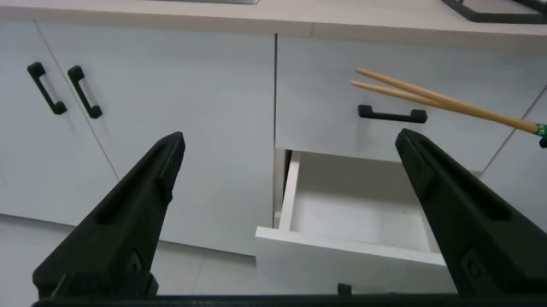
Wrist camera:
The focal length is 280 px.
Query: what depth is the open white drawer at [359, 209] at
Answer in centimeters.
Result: 62.7
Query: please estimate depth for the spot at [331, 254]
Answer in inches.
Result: 15.3
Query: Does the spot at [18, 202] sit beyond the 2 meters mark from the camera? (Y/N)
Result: N.
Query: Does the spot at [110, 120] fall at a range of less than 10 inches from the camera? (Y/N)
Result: N.
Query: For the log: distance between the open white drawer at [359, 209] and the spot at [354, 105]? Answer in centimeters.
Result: 28.3
